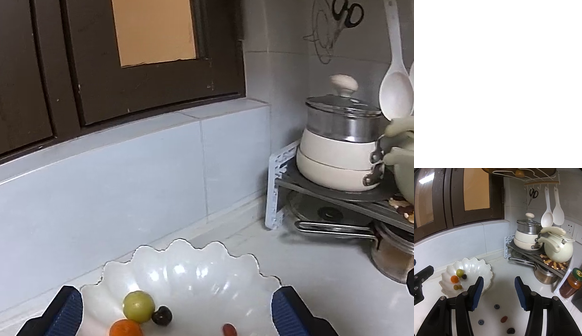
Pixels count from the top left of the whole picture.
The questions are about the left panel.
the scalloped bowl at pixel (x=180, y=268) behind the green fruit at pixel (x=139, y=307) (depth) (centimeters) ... 8.4
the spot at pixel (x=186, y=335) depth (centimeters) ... 35.0
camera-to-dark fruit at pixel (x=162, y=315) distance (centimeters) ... 35.8
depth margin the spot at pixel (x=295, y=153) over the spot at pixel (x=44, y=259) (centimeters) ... 22.9
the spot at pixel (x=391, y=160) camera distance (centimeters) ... 39.0
